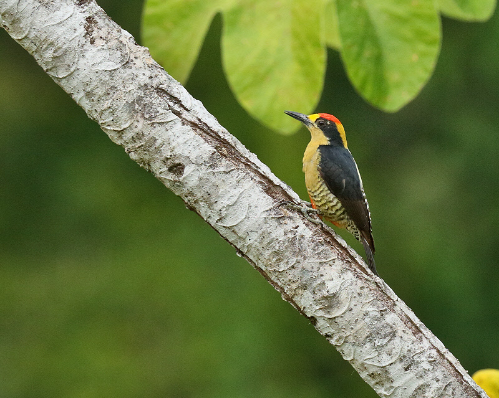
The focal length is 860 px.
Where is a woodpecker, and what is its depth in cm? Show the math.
Location: (335, 179)
Edges: (310, 114), (375, 274)
Size in the image = √((375 − 310)² + (274 − 114)²) = 173 px
True size ≈ 15.7 cm
Depth = focal length × true size ÷ size in the image = 860 × 15.7 ÷ 173 = 78.0 cm
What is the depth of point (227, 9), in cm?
61.5
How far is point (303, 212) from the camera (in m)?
0.667
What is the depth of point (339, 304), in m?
0.656
